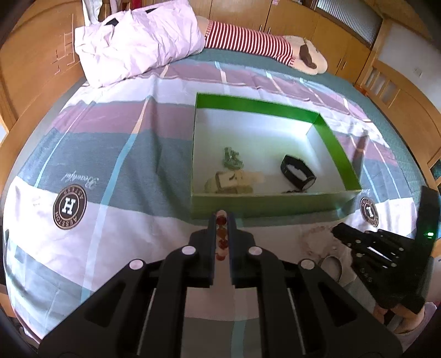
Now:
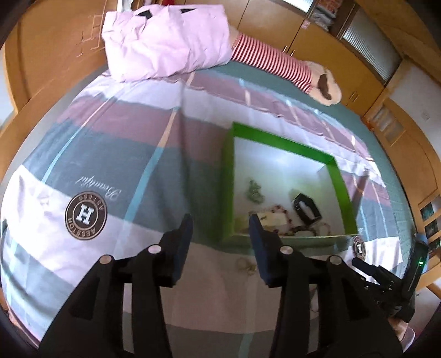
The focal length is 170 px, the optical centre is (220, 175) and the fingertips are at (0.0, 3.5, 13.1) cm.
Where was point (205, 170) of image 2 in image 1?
[177, 146]
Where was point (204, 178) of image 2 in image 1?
[176, 154]
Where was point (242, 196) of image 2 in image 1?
[218, 164]
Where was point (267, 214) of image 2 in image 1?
[237, 173]
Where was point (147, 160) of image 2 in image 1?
[122, 147]
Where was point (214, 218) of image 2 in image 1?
[186, 189]
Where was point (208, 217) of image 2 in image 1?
[179, 189]
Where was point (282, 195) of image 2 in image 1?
[264, 159]
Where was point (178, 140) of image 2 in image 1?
[151, 125]
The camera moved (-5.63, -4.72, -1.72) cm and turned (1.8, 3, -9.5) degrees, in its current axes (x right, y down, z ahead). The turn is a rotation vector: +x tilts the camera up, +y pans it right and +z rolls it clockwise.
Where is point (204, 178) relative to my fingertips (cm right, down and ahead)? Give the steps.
Same point in image 1: (176, 154)
Lens distortion: small
With the camera's turn undone = (176, 154) rotated by (-1.8, -3, 9.5) degrees = (170, 151)
Disparity in x = 170 - 204 = -34 px
Pixels from centre = 170 - 220 = -50 px
Depth = (focal length * move right - pixels from centre * move ahead) / disparity = (170 * (-5.63) - (-50) * (-1.72)) / (-34) = (-957.1 - 86) / (-34) = -1043.1 / (-34) = 30.7 cm
Right of the camera = (x - centre x) * depth / focal length = (204 - 220) * 30.7 / 170 = -2.9 cm
Down from the camera = (y - centre y) * depth / focal length = (178 - 175) * 30.7 / 170 = 0.5 cm
Offset = (right, down, depth) - fingertips = (-2.9, 0.5, 30.7) - (0.0, 3.5, 13.1) = (-2.9, -3.0, 17.6) cm
Between the fingers? no
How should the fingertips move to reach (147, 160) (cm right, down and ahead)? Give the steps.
Same point in image 1: (122, 147)
Lens distortion: too large to triangulate
Depth ~ 28.6 cm
Right of the camera ~ -13.1 cm
Down from the camera ~ -2.6 cm
Offset = (right, down, depth) - fingertips = (-13.1, -2.6, 28.6) - (0.0, 3.5, 13.1) = (-13.1, -6.1, 15.5) cm
Between the fingers? no
